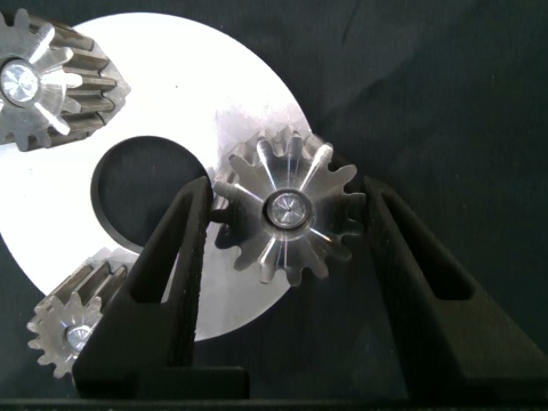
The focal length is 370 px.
[INFO] spatial distance the surface at (224, 219) to the larger gear @ (287, 217): 0.8in.
[INFO] the surface at (144, 341) vs the larger gear @ (287, 217) nearer: The surface at (144, 341).
[INFO] the surface at (367, 196) observed depth: 4.6in.
[INFO] the surface at (515, 85) depth (from camera): 5.6in.
